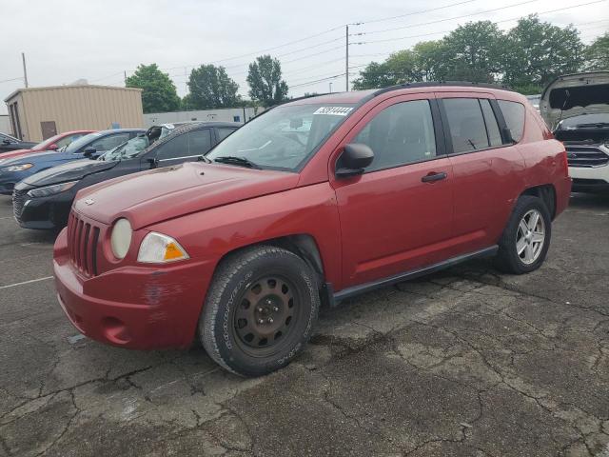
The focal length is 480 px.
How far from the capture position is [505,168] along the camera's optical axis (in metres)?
4.10

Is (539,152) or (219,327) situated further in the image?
(539,152)

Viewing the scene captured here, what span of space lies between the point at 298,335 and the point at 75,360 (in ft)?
4.96

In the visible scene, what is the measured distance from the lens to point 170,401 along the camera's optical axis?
2.67m

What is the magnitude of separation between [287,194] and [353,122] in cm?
77

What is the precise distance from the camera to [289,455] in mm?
2207

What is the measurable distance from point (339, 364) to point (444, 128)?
2034 millimetres

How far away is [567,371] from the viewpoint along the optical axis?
284 centimetres

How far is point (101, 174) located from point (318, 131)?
4419 millimetres

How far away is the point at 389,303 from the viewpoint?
157 inches

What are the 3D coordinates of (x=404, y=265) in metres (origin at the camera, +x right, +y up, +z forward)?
(0.74, -0.27, 3.55)

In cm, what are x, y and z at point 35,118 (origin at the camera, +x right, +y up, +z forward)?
(-1338, 547, 2391)

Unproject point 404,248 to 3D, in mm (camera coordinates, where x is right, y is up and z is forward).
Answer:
(732, -149, 3504)

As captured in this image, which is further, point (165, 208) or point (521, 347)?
point (521, 347)

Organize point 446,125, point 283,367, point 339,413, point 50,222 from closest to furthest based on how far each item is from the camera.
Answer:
1. point 339,413
2. point 283,367
3. point 446,125
4. point 50,222

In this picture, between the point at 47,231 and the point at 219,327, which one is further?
the point at 47,231

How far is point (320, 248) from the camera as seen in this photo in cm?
304

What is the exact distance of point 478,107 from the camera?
4.17m

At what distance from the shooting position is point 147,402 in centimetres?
267

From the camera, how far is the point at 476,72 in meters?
73.4

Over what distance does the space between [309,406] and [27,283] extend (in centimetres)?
375

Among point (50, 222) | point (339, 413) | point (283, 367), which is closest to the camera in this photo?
point (339, 413)

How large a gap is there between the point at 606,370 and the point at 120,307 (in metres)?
2.80
